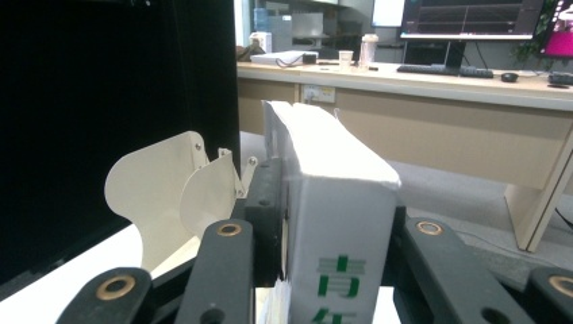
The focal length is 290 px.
Range to the spot at pixel (x=66, y=43)?
102 cm.
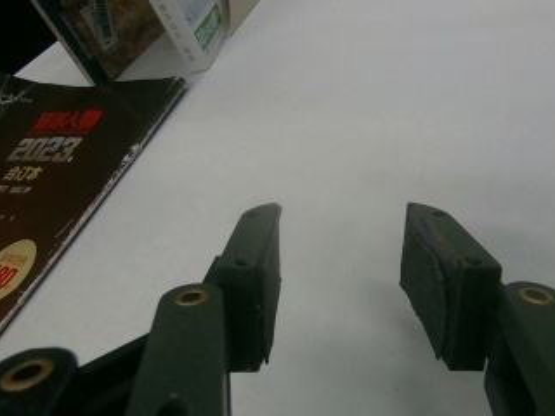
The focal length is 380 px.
Range to the spot at pixel (x=215, y=156)?
21 cm.
